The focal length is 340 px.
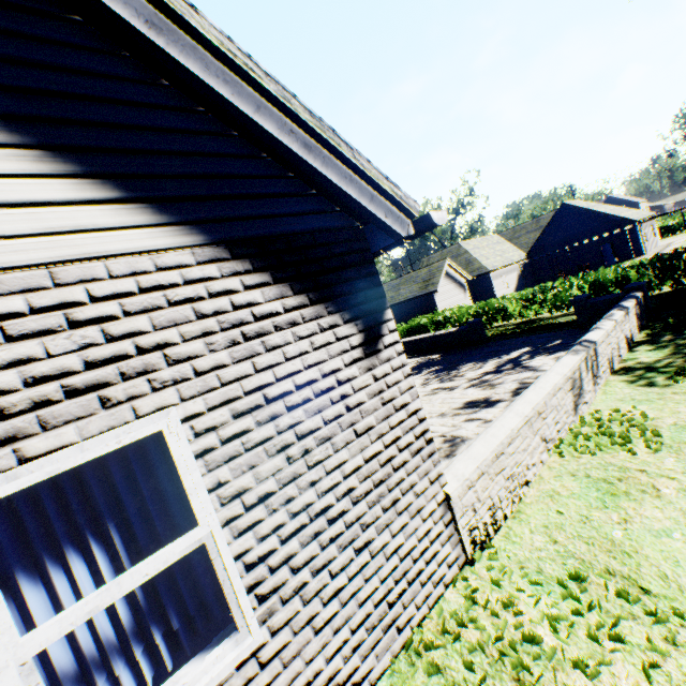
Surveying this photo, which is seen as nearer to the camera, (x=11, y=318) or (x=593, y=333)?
(x=11, y=318)

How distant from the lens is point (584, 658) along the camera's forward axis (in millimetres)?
2363

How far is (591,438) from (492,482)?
2116 millimetres

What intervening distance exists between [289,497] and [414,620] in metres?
1.70

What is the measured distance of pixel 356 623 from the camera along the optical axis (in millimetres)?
2611

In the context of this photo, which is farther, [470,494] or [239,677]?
[470,494]

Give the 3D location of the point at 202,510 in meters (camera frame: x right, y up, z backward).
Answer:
(-0.86, -1.02, -2.08)

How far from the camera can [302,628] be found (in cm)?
236

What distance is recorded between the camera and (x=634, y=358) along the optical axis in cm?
726

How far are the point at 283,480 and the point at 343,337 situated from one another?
1.23 m

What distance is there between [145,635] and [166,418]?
4.56ft

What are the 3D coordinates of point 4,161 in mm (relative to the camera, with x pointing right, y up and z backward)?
(-1753, 942, -1778)

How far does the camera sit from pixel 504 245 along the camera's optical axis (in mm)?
43062

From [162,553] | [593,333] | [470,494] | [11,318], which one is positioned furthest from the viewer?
[593,333]

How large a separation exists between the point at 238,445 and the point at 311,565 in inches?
41.2

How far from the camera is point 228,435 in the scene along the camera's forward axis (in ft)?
7.38

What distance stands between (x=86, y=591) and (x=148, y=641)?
0.55 metres

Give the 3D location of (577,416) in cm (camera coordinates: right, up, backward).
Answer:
(379, -119, -555)

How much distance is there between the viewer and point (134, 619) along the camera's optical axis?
2125 mm

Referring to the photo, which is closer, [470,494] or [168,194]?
[168,194]

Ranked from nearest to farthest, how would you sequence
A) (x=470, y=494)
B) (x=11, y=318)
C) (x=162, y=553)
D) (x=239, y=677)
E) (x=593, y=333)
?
(x=11, y=318) < (x=162, y=553) < (x=239, y=677) < (x=470, y=494) < (x=593, y=333)

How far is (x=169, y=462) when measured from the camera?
2.35 meters

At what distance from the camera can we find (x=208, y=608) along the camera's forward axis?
2.37 meters
